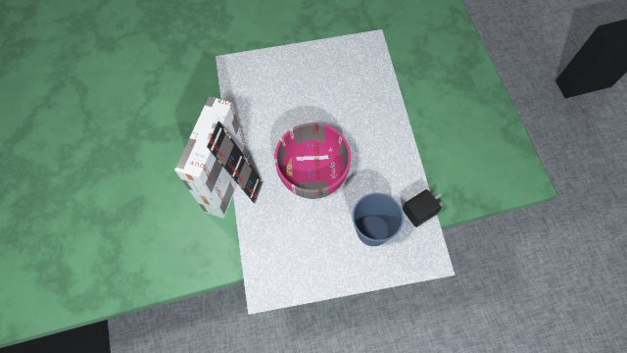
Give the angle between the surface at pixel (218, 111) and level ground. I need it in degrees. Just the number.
0
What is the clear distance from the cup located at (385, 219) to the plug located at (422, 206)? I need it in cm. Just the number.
3.0
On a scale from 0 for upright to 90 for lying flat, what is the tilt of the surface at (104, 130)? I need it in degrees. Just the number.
90
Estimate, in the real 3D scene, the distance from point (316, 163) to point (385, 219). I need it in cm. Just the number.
16.4
